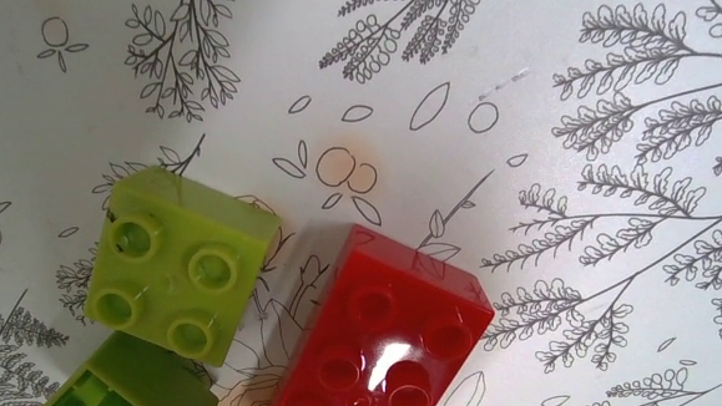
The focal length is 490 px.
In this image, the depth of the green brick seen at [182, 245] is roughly 9.5 cm.
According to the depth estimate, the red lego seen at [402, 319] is 9.8 cm from the camera.
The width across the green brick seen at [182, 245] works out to 3.0 cm.
